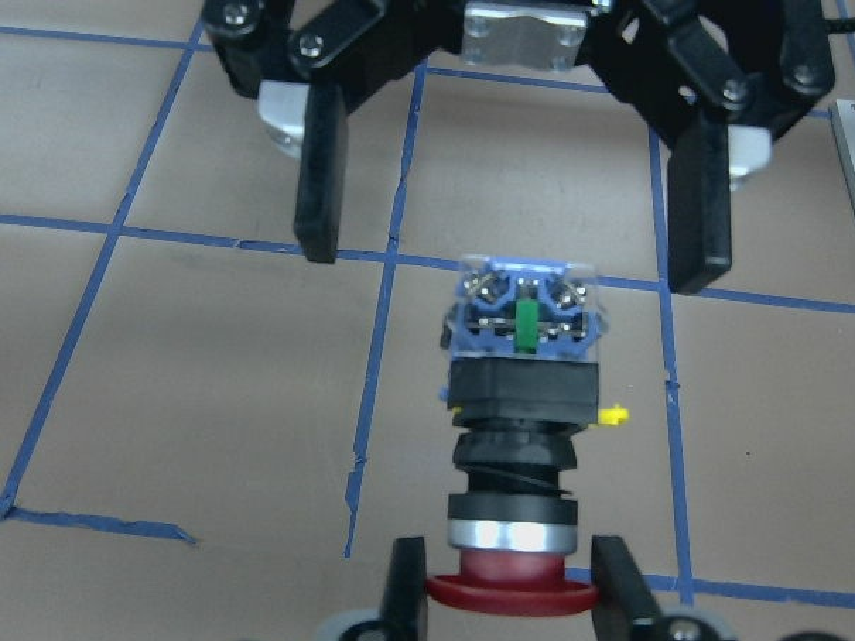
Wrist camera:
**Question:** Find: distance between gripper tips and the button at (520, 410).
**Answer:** ~50 mm

